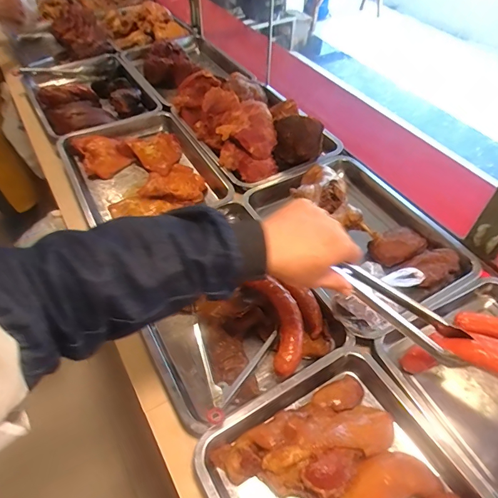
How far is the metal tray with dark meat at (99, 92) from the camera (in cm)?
107.1
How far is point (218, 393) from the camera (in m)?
0.528
